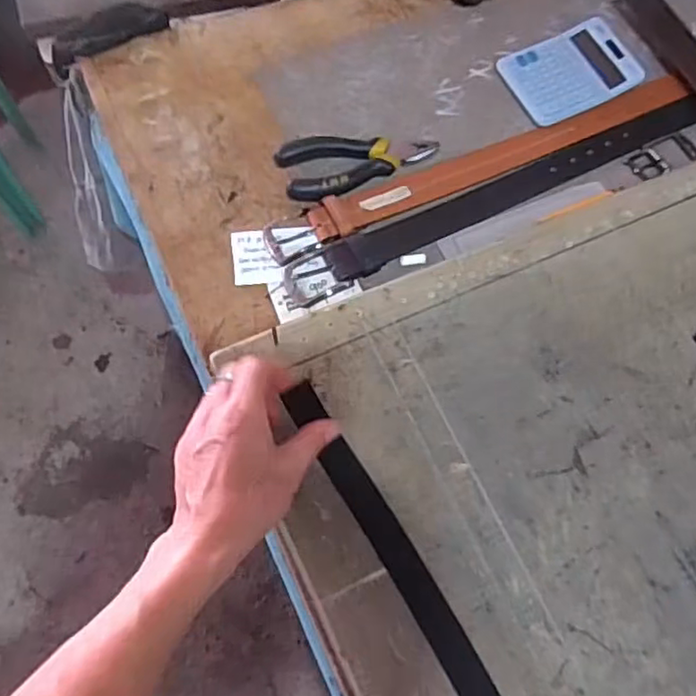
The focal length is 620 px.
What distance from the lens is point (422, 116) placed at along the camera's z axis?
63.5 cm

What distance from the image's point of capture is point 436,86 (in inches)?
25.69

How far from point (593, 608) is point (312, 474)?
23.0 centimetres

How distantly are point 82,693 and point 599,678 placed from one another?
1.095 ft

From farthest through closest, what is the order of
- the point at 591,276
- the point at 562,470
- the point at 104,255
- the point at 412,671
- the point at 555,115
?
the point at 104,255, the point at 555,115, the point at 591,276, the point at 562,470, the point at 412,671

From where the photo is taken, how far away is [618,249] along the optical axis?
22.17 inches

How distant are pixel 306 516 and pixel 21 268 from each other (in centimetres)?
122.6

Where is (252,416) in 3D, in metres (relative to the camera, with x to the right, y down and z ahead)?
(-0.063, 0.045, 0.416)

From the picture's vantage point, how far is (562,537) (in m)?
0.468

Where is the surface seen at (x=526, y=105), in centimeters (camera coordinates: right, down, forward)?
(18.9, -25.7, 64.4)

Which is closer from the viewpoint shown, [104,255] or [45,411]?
[104,255]

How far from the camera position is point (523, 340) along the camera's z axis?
20.67 inches

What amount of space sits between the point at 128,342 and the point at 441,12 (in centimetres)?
95.8

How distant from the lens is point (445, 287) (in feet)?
1.780

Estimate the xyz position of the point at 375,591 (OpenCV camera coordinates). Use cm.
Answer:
(2.1, 17.4, 44.6)

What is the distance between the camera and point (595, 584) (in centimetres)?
45.6

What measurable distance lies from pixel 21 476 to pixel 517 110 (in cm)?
114.1

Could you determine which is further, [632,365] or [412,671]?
[632,365]

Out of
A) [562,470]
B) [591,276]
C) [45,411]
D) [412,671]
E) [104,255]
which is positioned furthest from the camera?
[45,411]

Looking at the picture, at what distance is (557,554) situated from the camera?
1.518 feet

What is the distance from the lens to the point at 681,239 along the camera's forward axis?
572 millimetres

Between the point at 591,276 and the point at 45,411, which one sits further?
the point at 45,411

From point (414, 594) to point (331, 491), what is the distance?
0.095 meters
